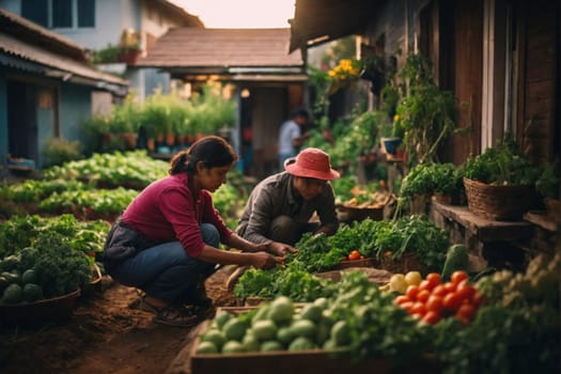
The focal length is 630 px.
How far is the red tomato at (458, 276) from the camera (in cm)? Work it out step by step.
Edges: (450, 281), (466, 272)
True size ≈ 11.2 cm
Apparent size = √((466 − 450)² + (281 − 272)²) = 18 px
Depth = focal length × true size ÷ apparent size = 630 × 11.2 ÷ 18 = 392.0 cm
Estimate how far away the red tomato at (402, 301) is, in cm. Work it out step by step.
Edges: (394, 303), (408, 297)
True size ≈ 8.9 cm
Apparent size = √((408 − 394)² + (303 − 297)²) = 15 px
Depth = focal length × true size ÷ apparent size = 630 × 8.9 ÷ 15 = 373.8 cm
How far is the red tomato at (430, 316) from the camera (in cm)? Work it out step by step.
Edges: (422, 317), (440, 317)
True size ≈ 10.2 cm
Apparent size = 440 − 422 = 18 px
Depth = focal length × true size ÷ apparent size = 630 × 10.2 ÷ 18 = 357.0 cm
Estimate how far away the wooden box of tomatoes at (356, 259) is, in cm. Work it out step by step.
Edges: (336, 267), (376, 264)
True size ≈ 35.4 cm
Apparent size = √((376 − 336)² + (267 − 264)²) = 40 px
Depth = focal length × true size ÷ apparent size = 630 × 35.4 ÷ 40 = 557.5 cm
